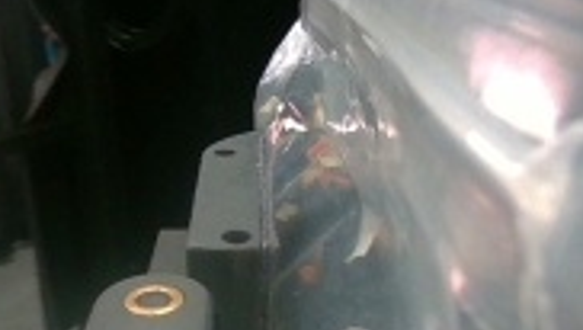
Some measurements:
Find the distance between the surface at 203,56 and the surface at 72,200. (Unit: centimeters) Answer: about 43.4cm
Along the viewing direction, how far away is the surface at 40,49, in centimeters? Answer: about 259.5cm
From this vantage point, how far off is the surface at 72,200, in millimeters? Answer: about 1536mm
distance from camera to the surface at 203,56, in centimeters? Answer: about 148.0cm
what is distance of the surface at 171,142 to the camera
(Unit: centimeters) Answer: about 155.1cm
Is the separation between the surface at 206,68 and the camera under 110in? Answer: yes
